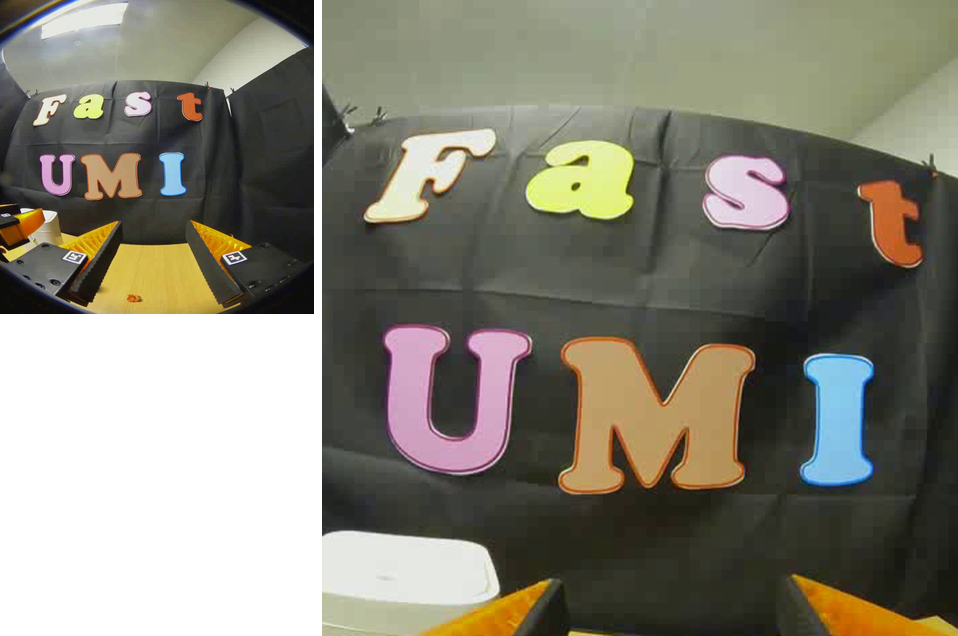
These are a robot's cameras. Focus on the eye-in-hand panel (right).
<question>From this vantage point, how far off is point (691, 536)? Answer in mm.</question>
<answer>659 mm</answer>
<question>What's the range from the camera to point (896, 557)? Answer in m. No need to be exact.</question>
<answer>0.57 m</answer>
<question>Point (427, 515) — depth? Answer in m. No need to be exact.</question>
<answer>0.64 m</answer>
